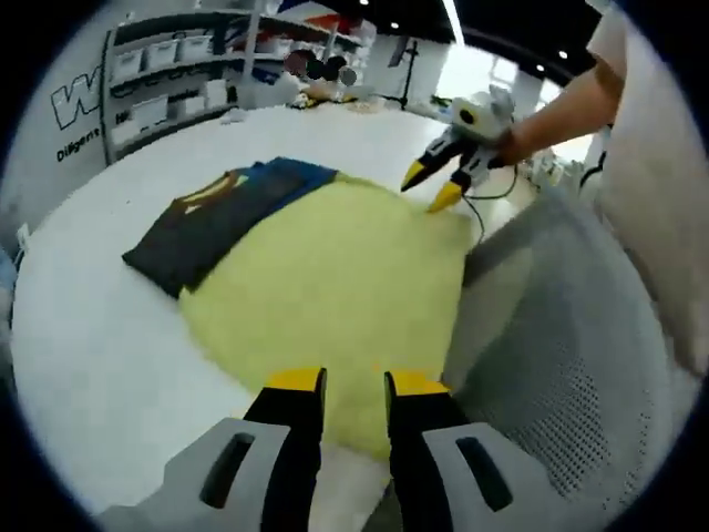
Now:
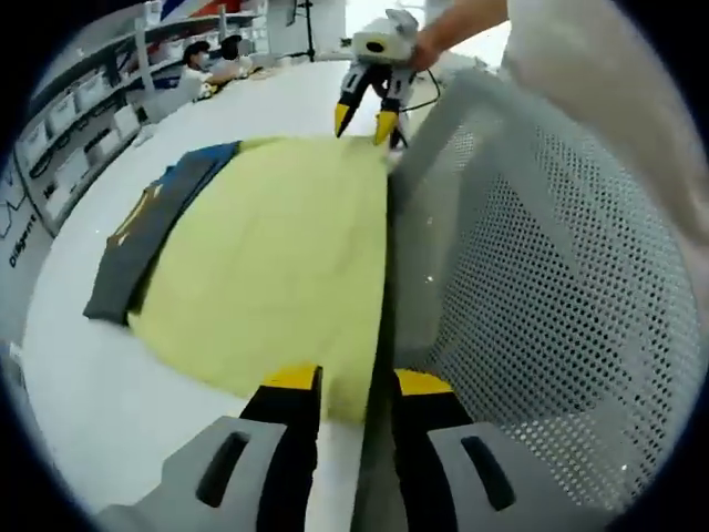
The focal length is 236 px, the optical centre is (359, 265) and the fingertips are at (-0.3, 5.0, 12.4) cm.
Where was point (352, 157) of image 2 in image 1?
[436, 232]
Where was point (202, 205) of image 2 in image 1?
[288, 218]
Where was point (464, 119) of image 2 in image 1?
[550, 232]
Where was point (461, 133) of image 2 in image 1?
[542, 243]
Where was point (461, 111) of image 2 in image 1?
[548, 224]
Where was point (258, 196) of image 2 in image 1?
[347, 235]
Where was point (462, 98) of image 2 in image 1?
[552, 211]
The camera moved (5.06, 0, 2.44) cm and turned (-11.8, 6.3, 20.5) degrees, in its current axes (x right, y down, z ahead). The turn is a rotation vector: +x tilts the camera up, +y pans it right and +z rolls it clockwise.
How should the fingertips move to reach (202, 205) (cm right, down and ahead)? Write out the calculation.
In image 1: (288, 218)
Lens distortion: too large to triangulate
Estimated depth: about 24.8 cm
Right of the camera: about -20.3 cm
Down from the camera: about -7.7 cm
From the fingertips = (right, down, depth) - fingertips = (-20.3, -7.7, 24.8) - (-0.3, 5.0, 12.4) = (-20.0, -12.7, 12.4) cm
Would the fingertips close on that exact spot? no
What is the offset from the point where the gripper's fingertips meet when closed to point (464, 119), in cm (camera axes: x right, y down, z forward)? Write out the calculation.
In image 1: (550, 232)
Lens distortion: too large to triangulate
Estimated depth: about 17.9 cm
Right of the camera: about 10.2 cm
Down from the camera: about -14.1 cm
From the fingertips = (right, down, depth) - fingertips = (10.2, -14.1, 17.9) - (-0.3, 5.0, 12.4) = (10.5, -19.1, 5.5) cm
Would the fingertips close on that exact spot? no
